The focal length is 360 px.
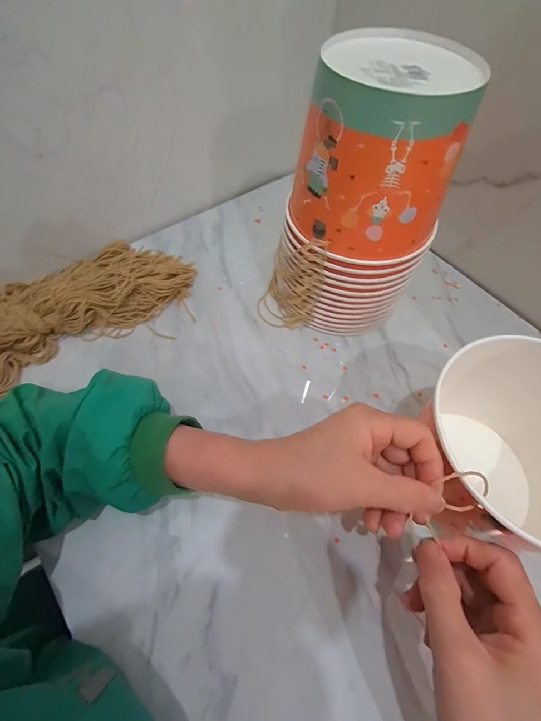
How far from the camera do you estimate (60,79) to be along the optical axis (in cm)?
34.6

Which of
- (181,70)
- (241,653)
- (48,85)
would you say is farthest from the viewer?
(181,70)

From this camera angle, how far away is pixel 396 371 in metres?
0.433

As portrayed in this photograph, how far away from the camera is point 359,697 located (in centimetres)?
27.6

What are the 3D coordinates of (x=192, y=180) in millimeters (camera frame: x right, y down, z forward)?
(-113, -260, 516)

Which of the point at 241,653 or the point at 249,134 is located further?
the point at 249,134

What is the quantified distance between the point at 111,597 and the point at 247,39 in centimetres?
61.6

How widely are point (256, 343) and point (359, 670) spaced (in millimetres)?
322

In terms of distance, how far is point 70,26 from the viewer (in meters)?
0.325

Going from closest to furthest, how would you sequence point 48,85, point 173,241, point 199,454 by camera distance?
point 199,454 → point 48,85 → point 173,241

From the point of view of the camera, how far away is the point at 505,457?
0.365 metres

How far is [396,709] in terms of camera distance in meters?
0.273

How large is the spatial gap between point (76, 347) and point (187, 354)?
0.434ft

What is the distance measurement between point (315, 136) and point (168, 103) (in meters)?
0.232

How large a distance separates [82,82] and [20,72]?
0.053 m

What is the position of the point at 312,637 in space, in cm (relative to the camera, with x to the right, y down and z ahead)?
(3.5, 22.9, 29.6)

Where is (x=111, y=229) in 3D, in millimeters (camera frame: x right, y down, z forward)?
(-219, -180, 491)

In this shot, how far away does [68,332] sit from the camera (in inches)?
16.65

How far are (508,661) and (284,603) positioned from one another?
172 mm

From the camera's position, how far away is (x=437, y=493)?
235 millimetres

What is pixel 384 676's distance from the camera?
28.4cm

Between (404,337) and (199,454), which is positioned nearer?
(199,454)

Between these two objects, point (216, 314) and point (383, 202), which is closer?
point (383, 202)
